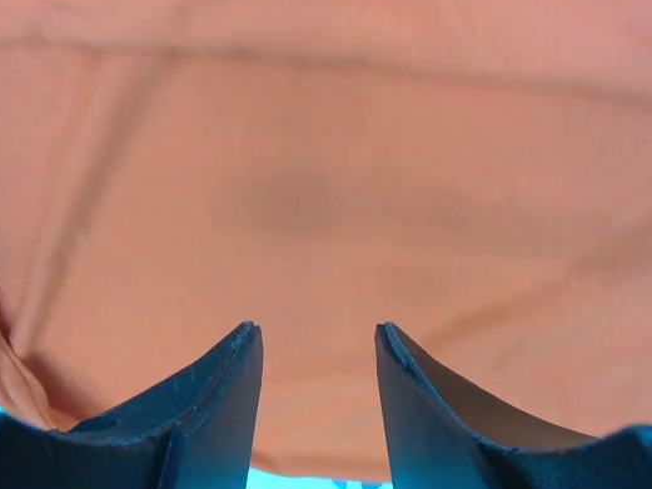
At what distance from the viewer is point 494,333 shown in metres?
0.231

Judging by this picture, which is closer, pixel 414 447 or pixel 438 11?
pixel 414 447

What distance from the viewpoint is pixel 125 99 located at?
20.4 centimetres

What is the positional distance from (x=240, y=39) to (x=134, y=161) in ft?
0.227

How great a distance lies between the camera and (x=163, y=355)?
25.0 centimetres

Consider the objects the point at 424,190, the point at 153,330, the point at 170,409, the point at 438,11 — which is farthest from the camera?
the point at 153,330

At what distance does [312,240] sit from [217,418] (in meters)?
0.140

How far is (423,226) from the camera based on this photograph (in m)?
0.215

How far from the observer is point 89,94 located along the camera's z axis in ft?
0.669

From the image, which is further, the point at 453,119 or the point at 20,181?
the point at 20,181

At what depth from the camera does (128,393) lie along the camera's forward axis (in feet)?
0.856

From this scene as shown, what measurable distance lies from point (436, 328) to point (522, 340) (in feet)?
0.136

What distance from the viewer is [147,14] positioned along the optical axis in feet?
0.624

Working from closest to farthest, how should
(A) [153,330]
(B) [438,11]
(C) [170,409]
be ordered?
(C) [170,409], (B) [438,11], (A) [153,330]

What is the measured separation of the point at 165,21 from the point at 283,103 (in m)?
0.053

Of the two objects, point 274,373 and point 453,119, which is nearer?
point 453,119

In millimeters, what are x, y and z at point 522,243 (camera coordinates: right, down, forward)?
(85, 0, 215)

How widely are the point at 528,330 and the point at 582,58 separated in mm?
118

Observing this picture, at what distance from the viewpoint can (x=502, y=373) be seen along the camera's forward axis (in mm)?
239

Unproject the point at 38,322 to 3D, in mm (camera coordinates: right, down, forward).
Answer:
(-148, 40, 248)

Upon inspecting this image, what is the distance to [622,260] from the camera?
0.214 meters

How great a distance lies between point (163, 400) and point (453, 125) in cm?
15.8

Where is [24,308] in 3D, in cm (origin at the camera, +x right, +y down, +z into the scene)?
(-15.4, 3.3, 24.6)
